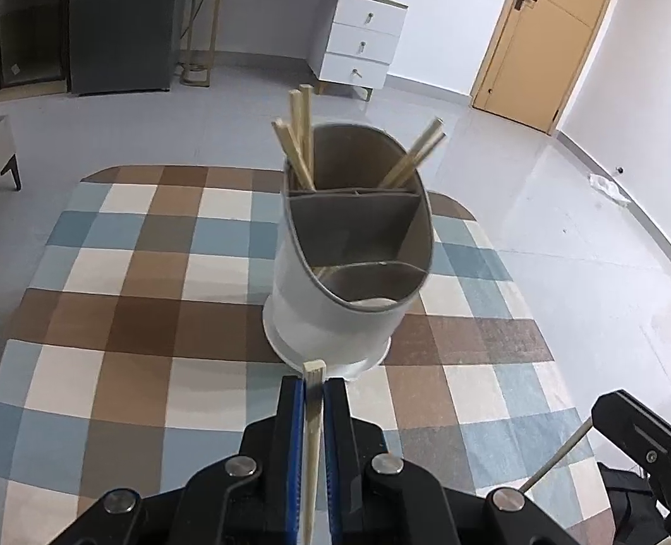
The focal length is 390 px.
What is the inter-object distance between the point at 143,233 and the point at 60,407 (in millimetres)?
213

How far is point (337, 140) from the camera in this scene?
0.884 feet

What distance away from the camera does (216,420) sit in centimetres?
27.0

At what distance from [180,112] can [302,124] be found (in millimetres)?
1398

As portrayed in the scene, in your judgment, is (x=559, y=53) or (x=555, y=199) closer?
(x=555, y=199)

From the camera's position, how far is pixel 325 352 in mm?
285

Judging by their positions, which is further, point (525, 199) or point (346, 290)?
point (525, 199)

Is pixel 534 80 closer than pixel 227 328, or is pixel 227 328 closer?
pixel 227 328

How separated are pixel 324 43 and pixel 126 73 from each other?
2.999 feet

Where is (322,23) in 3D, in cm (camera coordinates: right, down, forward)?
(-4.4, -124.1, 165.3)

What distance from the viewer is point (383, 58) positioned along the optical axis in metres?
1.69

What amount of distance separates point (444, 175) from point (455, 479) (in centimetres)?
136.9

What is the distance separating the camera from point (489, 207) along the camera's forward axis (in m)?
1.39

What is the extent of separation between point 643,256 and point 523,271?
120.8cm

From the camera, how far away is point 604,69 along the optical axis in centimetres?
214.8

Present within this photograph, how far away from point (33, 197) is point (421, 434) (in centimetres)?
113.7

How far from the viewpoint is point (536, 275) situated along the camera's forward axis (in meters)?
1.16

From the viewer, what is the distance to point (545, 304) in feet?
3.51

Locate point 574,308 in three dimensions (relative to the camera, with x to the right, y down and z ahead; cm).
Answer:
(78.0, 10.5, 109.6)

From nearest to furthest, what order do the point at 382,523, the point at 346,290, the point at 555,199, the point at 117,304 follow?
the point at 382,523
the point at 346,290
the point at 117,304
the point at 555,199

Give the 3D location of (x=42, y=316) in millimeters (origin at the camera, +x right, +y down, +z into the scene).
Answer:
(-268, 37, 282)

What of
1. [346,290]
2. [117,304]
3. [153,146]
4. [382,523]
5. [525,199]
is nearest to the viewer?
[382,523]

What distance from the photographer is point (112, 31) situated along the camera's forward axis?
1.20m
